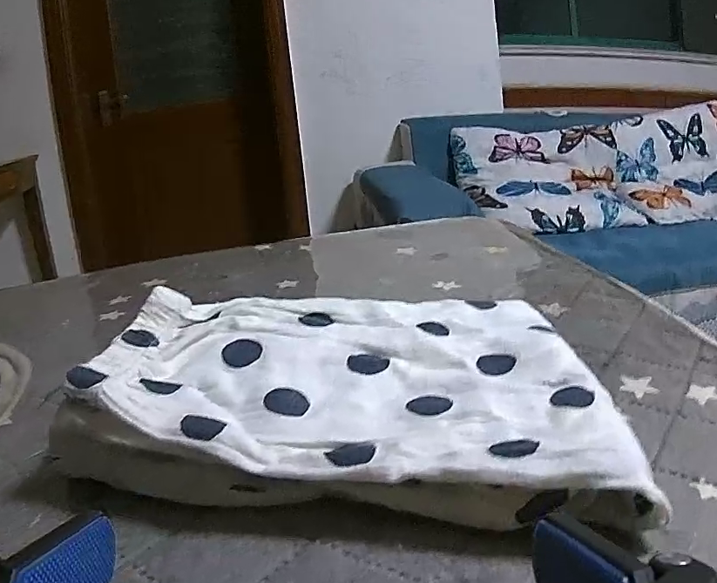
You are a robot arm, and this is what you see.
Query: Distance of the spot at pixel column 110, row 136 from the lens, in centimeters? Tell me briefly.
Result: It's roughly 240.1 cm from the lens.
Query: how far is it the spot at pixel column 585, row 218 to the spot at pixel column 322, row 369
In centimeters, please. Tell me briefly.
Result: About 186.7 cm, straight-line.
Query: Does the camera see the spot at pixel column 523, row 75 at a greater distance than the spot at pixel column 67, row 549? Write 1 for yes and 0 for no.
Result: 1
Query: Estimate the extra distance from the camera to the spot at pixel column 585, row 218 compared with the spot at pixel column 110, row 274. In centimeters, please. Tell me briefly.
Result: My estimate is 132.2 cm.
